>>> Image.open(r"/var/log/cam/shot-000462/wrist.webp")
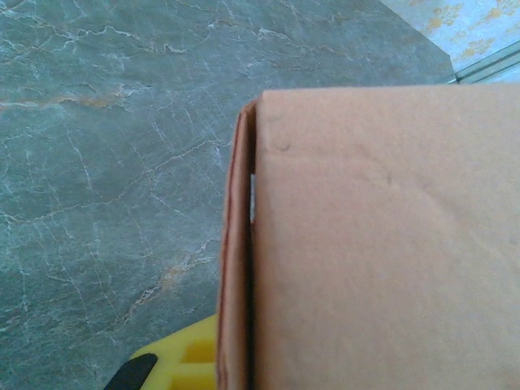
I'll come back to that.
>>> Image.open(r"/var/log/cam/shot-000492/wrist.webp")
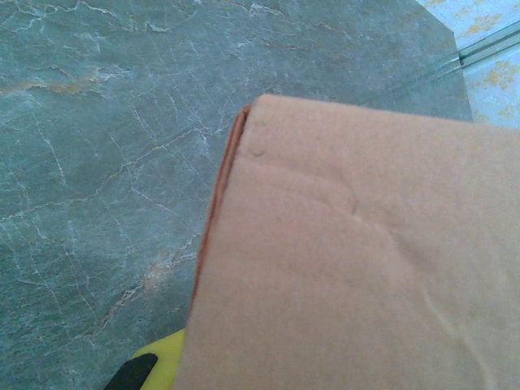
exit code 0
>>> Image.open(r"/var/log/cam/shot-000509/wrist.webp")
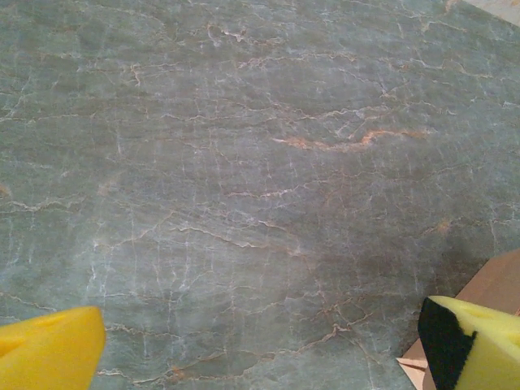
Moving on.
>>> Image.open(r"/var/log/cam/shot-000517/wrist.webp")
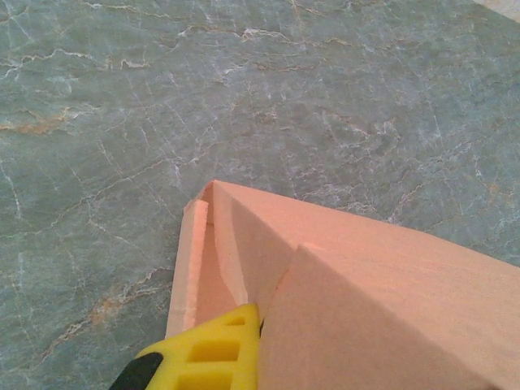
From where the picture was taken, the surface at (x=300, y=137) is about 24 centimeters away.
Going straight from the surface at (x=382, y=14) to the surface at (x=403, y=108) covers 11 centimeters.
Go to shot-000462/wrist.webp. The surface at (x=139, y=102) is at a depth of 18 centimeters.
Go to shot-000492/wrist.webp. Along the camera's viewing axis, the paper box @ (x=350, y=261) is 4 centimeters out.
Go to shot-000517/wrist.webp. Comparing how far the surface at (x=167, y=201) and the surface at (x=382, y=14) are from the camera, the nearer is the surface at (x=167, y=201).
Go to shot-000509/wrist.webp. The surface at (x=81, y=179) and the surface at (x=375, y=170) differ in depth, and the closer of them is the surface at (x=81, y=179).
